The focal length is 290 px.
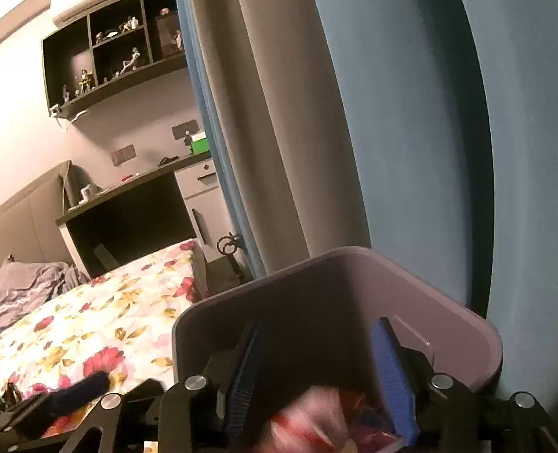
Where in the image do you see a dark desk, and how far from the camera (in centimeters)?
(129, 217), 153.4 centimeters

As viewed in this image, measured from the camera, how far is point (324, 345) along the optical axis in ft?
1.16

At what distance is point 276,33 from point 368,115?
0.509 feet

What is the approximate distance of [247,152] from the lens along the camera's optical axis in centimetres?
42.4

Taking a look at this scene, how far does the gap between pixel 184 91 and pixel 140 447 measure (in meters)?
2.06

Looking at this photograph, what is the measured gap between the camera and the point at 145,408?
0.07 m

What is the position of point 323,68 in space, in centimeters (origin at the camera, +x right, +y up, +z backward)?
(4.2, 16.9, -27.4)

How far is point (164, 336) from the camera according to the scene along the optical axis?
1.085 ft

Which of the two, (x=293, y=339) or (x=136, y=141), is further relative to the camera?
(x=136, y=141)

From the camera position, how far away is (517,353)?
119mm

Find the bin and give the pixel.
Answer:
[472,318]

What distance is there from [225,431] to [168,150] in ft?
6.62

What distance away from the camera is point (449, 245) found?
0.629 ft

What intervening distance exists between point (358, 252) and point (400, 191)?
110 mm

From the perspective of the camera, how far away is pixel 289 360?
1.117ft

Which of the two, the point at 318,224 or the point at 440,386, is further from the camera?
the point at 318,224

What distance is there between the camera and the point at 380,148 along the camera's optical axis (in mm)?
230

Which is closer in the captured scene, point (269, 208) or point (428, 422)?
point (428, 422)

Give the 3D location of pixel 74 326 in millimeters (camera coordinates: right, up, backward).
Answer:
(-392, -169, -421)
